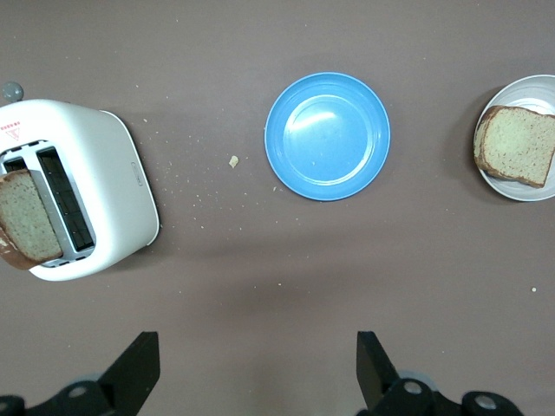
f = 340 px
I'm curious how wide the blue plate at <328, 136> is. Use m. 0.198 metres.
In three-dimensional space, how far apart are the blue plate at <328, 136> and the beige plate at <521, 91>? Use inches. 12.4 inches.
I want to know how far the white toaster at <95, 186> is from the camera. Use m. 0.405 metres.
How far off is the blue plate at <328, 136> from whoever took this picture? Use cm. 54.1 centimetres.
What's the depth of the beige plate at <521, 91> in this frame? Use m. 0.529 metres.
